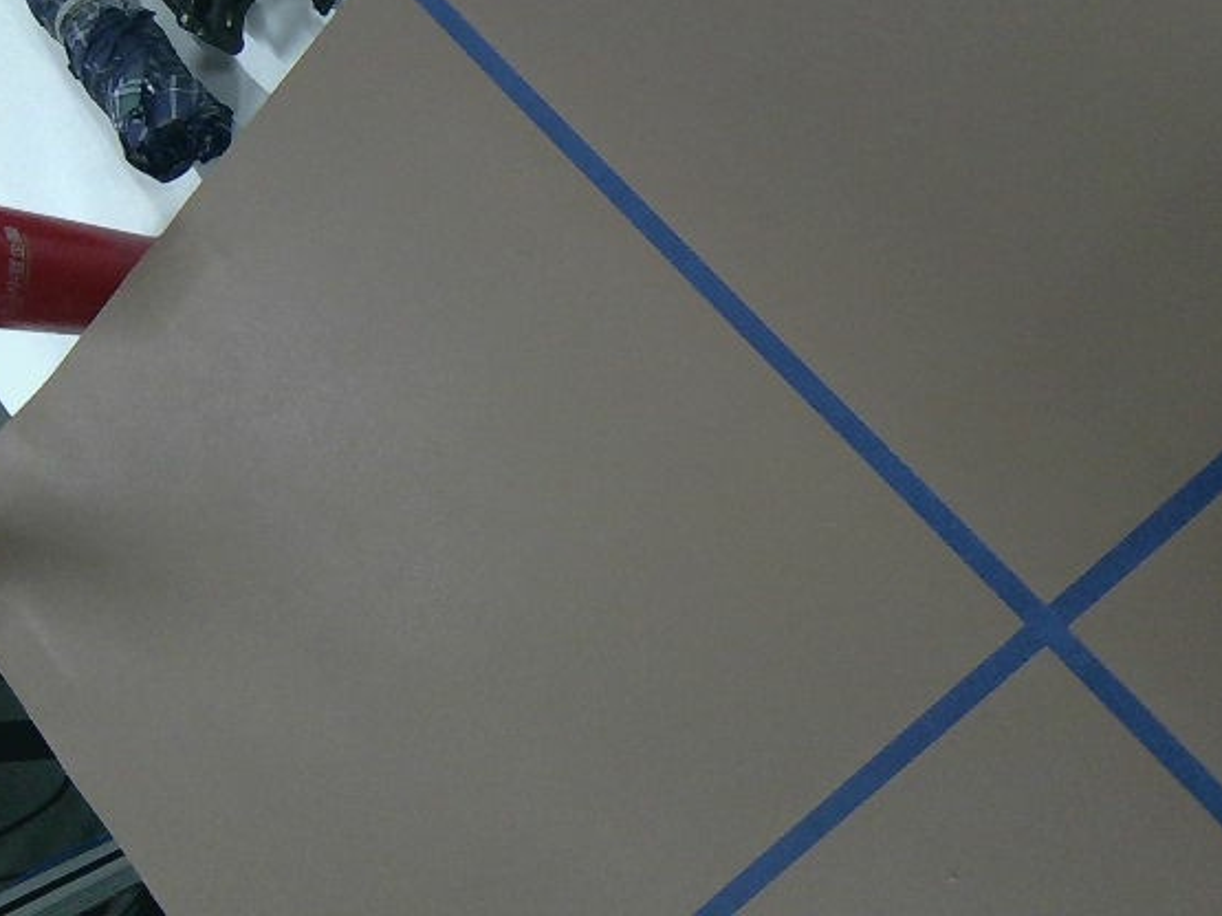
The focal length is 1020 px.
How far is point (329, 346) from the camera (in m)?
0.467
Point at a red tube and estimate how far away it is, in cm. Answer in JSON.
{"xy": [45, 271], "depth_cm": 52.0}
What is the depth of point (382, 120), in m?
0.460
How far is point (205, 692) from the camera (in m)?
0.483
